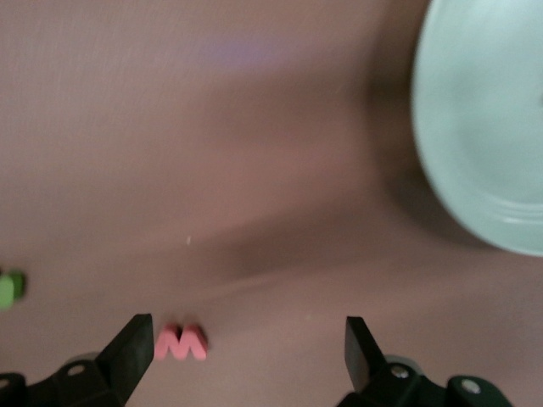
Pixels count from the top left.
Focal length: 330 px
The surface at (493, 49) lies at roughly 16 centimeters from the camera.
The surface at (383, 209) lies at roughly 20 centimeters from the camera.
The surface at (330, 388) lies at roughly 25 centimeters from the camera.
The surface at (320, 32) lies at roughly 16 centimeters from the camera.
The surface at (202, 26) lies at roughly 16 centimeters from the camera.
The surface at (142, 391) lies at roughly 25 centimeters from the camera.
